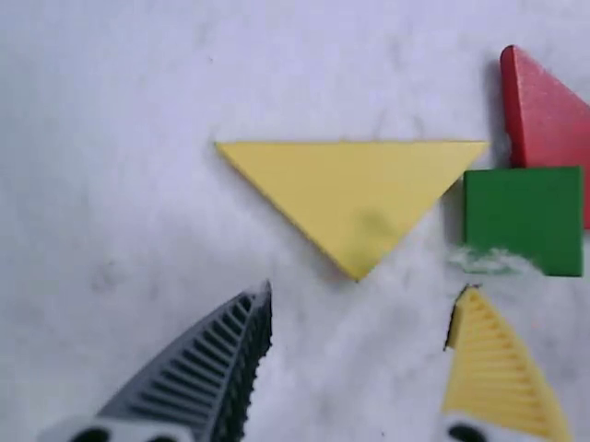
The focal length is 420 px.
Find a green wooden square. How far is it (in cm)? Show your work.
Position in the image: (524, 222)
Edges: (523, 168), (523, 256)
Size in pixels = 256 - 168 = 88 px
Physical size ≈ 2.6 cm
Depth = focal length · physical size / size in pixels = 420 · 2.6 / 88 = 12.4 cm
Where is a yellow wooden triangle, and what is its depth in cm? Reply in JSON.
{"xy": [355, 198], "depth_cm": 12.8}
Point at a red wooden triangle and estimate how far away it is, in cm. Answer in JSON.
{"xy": [545, 120], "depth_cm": 13.4}
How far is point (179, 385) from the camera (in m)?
0.089
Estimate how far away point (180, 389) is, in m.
0.088
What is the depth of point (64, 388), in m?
0.132
